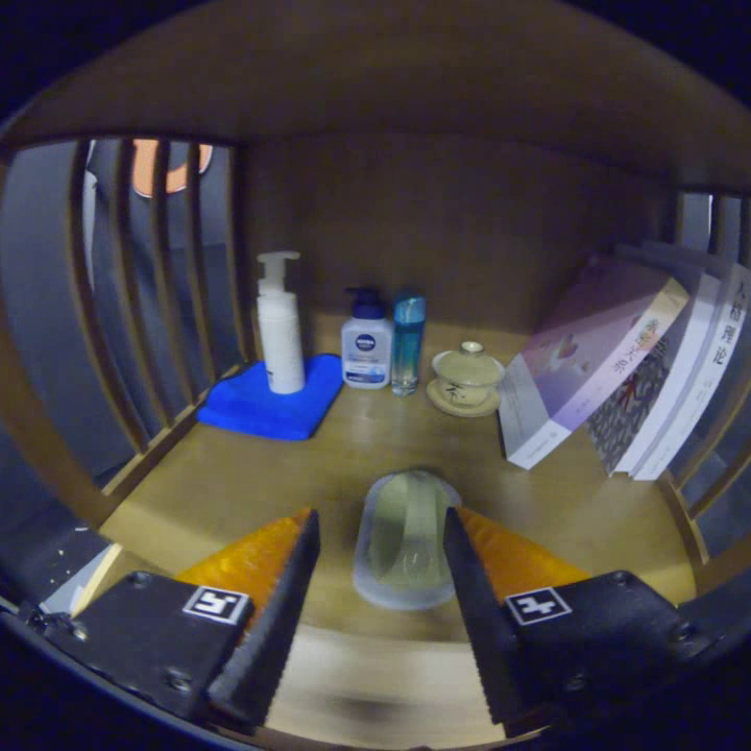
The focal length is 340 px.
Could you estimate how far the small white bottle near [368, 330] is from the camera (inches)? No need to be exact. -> 15 inches.
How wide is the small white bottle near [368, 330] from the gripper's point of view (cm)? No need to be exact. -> 6 centimetres.
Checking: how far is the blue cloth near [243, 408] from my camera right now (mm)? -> 333 millimetres.
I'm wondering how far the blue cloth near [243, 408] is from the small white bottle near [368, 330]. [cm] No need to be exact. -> 17 centimetres.
